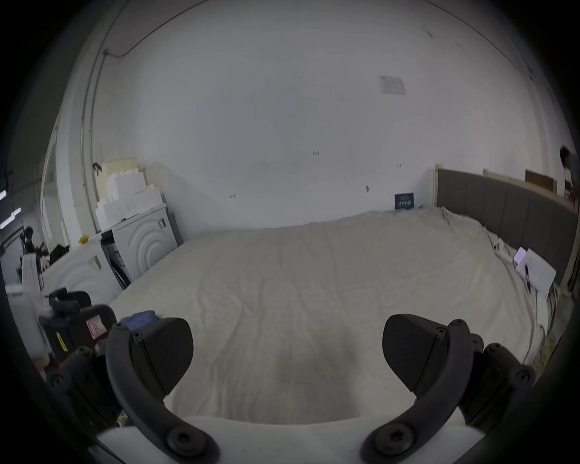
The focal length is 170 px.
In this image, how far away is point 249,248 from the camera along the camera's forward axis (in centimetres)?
92.1

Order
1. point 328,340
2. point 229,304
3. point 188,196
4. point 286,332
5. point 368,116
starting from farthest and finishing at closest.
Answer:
point 188,196
point 368,116
point 229,304
point 286,332
point 328,340

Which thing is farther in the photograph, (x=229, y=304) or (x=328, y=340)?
(x=229, y=304)

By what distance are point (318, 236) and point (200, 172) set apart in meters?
1.022

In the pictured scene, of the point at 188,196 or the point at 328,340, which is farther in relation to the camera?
the point at 188,196

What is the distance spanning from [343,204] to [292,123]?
0.672m

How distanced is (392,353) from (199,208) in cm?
148.6

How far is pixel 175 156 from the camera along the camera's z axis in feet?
3.713

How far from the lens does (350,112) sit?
94.4 centimetres

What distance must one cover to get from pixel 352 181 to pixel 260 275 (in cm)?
89.4

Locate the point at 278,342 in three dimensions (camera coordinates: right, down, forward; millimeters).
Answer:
(-28, 272, 368)

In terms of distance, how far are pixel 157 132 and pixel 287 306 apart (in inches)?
67.22

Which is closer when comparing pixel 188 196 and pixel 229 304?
pixel 229 304

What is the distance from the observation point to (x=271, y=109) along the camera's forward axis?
97.7cm

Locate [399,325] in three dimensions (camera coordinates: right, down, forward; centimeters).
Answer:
(5.7, 4.9, 7.0)

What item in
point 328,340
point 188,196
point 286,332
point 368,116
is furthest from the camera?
point 188,196

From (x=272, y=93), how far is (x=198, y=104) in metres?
0.586

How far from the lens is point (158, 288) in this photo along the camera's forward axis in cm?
62.6

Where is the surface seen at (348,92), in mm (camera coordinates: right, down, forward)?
(402, -967, 886)

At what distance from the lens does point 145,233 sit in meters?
0.946

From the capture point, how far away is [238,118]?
101.0 centimetres

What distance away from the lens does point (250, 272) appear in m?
0.684

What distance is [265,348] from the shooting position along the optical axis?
35.6cm
